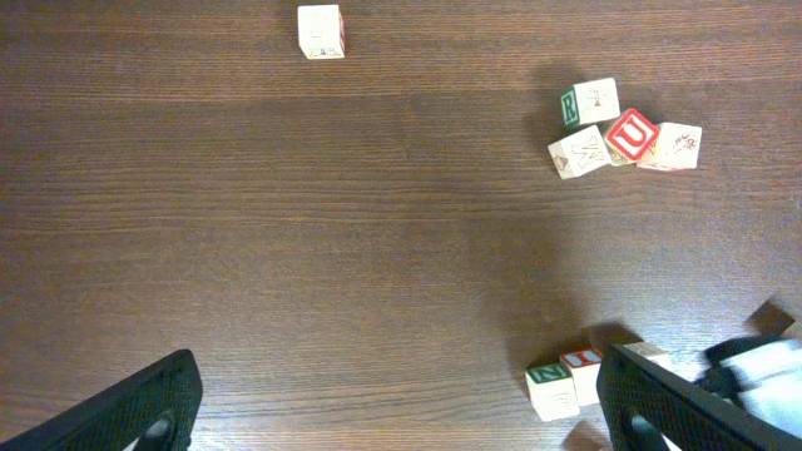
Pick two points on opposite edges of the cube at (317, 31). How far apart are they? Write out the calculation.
Actual size ≈ 3.4 cm
Edge pixels: (298, 31), (343, 31)
Size in pixels = 343 - 298 = 45 px
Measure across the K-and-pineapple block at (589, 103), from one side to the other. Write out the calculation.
Actual size ≈ 3.0 cm
Edge pixels: (584, 83), (594, 122)
Size in pixels = sqrt((594 - 584)^2 + (122 - 83)^2) = 40 px
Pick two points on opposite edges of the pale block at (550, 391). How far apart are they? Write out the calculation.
Actual size ≈ 3.4 cm
Edge pixels: (530, 396), (573, 387)
Size in pixels = sqrt((573 - 530)^2 + (396 - 387)^2) = 44 px
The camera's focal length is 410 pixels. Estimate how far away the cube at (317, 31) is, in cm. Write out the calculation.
Depth = focal length * actual size / size in pixels = 410 * 3.4 / 45 = 31.0 cm
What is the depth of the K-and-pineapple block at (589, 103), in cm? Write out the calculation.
Depth = focal length * actual size / size in pixels = 410 * 3.0 / 40 = 30.8 cm
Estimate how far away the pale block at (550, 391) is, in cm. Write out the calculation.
Depth = focal length * actual size / size in pixels = 410 * 3.4 / 44 = 31.7 cm
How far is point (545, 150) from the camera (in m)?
0.335
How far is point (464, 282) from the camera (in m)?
0.339
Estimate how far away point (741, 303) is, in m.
0.339
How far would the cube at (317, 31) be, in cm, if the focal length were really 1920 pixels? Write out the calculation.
Depth = focal length * actual size / size in pixels = 1920 * 3.4 / 45 = 145.1 cm
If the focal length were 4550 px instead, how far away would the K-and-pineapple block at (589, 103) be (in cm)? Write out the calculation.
Depth = focal length * actual size / size in pixels = 4550 * 3.0 / 40 = 341.2 cm
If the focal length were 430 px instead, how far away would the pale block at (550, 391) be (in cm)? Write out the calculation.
Depth = focal length * actual size / size in pixels = 430 * 3.4 / 44 = 33.2 cm
